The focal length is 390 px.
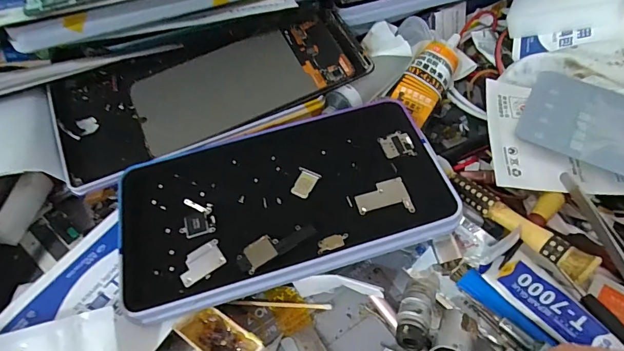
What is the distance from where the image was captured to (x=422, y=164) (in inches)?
9.18

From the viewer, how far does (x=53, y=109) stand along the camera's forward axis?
27.4cm

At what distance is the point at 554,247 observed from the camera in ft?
0.664

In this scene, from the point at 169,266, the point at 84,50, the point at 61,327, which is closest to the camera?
the point at 61,327

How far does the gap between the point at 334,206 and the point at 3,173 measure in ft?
0.657

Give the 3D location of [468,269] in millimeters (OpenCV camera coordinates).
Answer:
(88, 53, 219)

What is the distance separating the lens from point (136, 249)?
21.5 cm

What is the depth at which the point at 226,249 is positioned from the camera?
21.6 cm

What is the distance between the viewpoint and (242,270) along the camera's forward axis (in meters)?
0.205

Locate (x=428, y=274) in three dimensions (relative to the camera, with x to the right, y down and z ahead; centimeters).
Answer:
(6.8, 5.7, 22.6)

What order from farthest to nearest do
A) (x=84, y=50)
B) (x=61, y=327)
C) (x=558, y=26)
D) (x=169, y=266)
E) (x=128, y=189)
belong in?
(x=558, y=26) → (x=84, y=50) → (x=128, y=189) → (x=169, y=266) → (x=61, y=327)

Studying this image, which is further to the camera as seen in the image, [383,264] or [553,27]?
[553,27]

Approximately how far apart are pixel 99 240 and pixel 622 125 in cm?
33.0

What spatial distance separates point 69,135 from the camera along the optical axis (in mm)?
266

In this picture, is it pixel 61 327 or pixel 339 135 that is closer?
pixel 61 327

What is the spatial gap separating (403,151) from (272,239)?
0.316 feet

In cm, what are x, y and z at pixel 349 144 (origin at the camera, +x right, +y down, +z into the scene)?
(2.4, -2.0, 25.2)

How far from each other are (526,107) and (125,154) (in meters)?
0.272

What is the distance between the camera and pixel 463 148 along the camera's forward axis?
0.281 m

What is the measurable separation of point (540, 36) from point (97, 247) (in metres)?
0.359

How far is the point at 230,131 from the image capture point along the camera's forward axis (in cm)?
26.4

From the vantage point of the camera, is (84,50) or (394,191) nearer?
(394,191)

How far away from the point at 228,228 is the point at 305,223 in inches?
1.75
